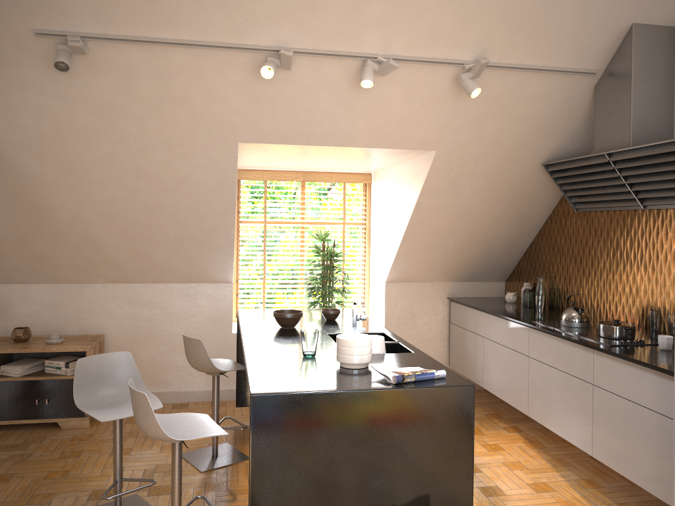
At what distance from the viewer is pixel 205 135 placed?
3984mm

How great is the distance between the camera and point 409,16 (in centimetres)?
345

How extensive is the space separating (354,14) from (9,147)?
7.99 feet

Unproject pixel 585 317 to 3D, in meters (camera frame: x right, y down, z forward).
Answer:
(1.73, 0.62, 4.08)

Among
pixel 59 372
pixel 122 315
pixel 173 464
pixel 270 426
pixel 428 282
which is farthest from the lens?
pixel 428 282

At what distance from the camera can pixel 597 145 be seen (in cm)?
399

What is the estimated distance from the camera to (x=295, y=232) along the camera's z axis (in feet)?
20.3

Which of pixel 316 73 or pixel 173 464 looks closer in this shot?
pixel 173 464

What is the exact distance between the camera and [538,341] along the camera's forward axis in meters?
4.15

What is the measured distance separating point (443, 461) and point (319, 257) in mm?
3681

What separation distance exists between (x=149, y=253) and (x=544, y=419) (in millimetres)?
3334

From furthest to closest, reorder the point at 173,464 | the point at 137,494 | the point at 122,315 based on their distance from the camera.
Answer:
1. the point at 122,315
2. the point at 137,494
3. the point at 173,464

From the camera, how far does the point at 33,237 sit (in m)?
4.60

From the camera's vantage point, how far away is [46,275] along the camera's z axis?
5.00 m

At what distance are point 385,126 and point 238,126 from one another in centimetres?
102

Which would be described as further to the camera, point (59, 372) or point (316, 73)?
point (59, 372)

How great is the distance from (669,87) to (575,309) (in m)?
1.58

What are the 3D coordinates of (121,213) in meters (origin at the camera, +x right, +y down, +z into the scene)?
(-1.66, -0.11, 4.50)

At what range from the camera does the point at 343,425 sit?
8.21 ft

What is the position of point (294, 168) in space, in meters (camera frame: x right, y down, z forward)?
(-0.44, -0.60, 5.91)

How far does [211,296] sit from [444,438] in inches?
127

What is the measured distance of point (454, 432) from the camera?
2600 millimetres

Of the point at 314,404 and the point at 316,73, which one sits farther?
the point at 316,73
